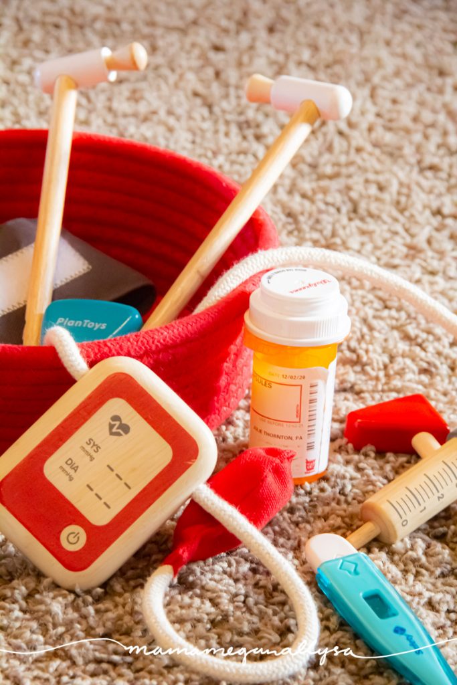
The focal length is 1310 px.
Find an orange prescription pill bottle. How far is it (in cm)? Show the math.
Position in the image: (296, 363)
Edge pixels: (294, 480), (296, 266)
Size in pixels = √((296 − 294)² + (480 − 266)²) = 214 px
Real size ≈ 7.7 cm
Distance = focal length × real size / size in pixels = 1310 × 7.7 / 214 = 47.1 cm
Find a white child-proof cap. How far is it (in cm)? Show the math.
Position in the image: (298, 309)
Edge pixels: (250, 304), (346, 313)
Size in pixels = √((346 − 250)² + (313 − 304)²) = 96 px
Real size ≈ 3.4 cm
Distance = focal length × real size / size in pixels = 1310 × 3.4 / 96 = 46.4 cm
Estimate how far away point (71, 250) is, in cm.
56.8
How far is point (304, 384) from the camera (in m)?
0.474
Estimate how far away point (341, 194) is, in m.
0.672
